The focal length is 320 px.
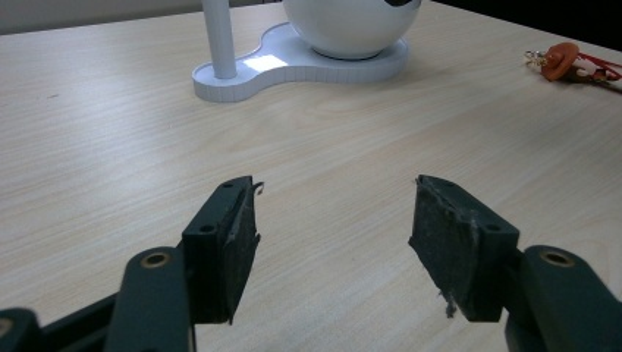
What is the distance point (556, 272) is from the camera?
0.061 metres

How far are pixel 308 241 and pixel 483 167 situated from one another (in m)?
0.136

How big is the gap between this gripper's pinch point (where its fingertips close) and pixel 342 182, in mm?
86

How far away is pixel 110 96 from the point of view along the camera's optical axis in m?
0.270

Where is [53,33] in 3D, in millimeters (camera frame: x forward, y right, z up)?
(385, -313, 174)

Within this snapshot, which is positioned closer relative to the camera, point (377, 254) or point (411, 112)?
point (377, 254)

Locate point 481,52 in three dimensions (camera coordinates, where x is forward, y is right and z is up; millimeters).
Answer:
(393, 212, 155)

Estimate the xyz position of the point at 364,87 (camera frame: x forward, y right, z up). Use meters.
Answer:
(0.302, 0.051, 0.085)

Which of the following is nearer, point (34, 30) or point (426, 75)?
point (426, 75)

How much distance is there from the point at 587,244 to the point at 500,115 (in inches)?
5.45

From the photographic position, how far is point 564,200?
196 mm

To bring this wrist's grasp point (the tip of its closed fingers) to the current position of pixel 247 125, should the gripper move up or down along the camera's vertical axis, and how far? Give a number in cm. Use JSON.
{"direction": "up", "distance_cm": 4.6}

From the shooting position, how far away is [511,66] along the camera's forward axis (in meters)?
0.358

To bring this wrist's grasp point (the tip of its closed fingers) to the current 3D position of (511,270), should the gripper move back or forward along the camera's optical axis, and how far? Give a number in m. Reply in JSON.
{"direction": "back", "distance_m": 0.044}

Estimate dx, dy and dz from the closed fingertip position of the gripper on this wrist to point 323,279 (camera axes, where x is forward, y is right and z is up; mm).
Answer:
(34, -4, -40)

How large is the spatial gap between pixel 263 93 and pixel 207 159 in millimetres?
100

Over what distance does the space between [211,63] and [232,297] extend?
10.46 inches

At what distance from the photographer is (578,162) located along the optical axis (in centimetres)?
22.7

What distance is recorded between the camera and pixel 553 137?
251 millimetres

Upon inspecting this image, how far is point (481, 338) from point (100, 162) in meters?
0.231

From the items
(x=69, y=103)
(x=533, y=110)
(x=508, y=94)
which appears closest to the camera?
(x=69, y=103)

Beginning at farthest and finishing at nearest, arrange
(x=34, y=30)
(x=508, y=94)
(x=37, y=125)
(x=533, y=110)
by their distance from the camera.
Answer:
(x=34, y=30), (x=508, y=94), (x=533, y=110), (x=37, y=125)

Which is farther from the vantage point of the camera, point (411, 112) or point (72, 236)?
point (411, 112)

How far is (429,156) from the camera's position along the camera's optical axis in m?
0.224

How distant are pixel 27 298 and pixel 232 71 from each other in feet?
0.677

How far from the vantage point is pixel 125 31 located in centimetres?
39.7

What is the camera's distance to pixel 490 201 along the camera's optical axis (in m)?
0.192
